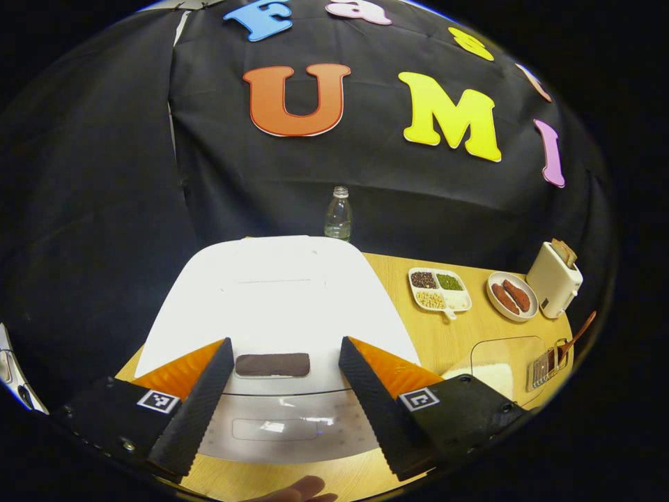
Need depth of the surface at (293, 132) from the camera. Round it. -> approximately 53 cm
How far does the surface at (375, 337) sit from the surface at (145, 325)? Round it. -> approximately 82 cm
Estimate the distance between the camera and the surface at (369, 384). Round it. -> approximately 10 cm
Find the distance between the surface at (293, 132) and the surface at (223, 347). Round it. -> approximately 60 cm
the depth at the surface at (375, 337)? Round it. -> approximately 17 cm
